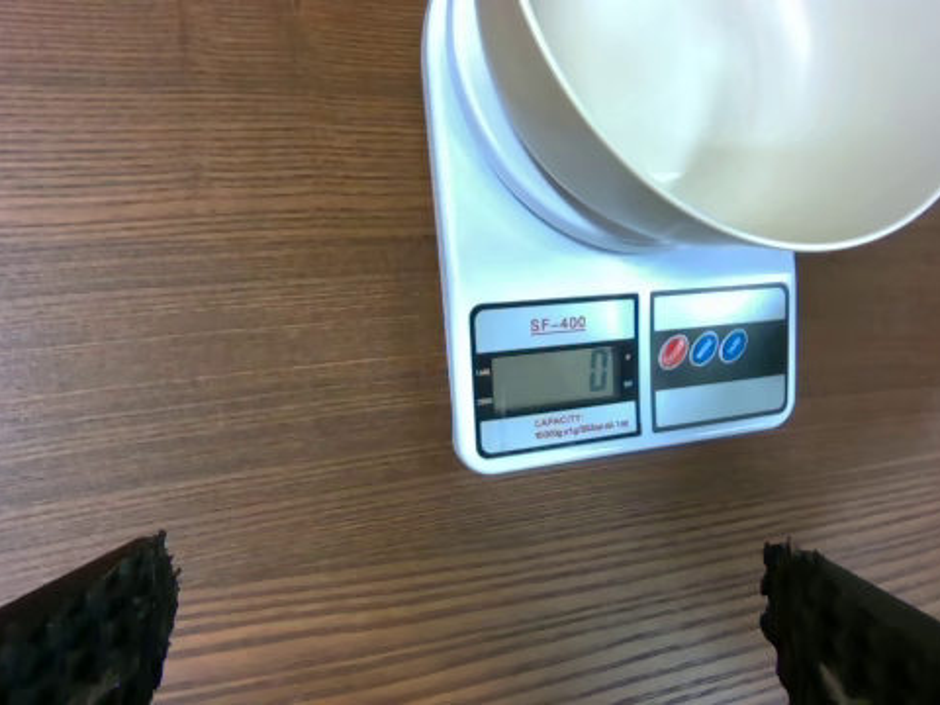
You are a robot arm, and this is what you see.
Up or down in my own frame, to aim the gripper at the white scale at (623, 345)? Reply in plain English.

Go down.

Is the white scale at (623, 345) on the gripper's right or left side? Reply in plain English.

It's right for the white scale at (623, 345).

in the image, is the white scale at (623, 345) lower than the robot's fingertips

No.

